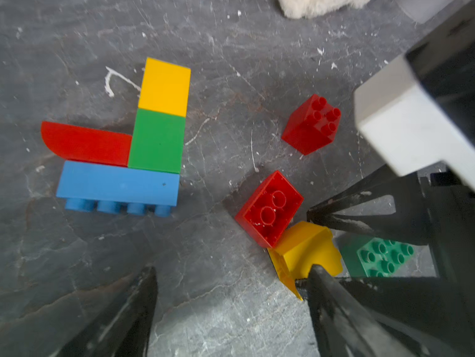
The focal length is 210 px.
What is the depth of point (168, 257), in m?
0.149
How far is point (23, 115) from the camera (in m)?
0.143
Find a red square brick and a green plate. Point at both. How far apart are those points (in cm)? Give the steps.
Red square brick: at (311, 126), depth ~ 17.7 cm
Green plate: at (382, 255), depth ~ 18.6 cm
Offset in the image plane ~ 12.6 cm
Depth offset = 18.6 - 17.7 = 0.9 cm
Straight-line distance = sqrt(offset in the image plane**2 + depth offset**2) = sqrt(12.6**2 + 0.9**2) = 12.6 cm
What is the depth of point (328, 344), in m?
0.079
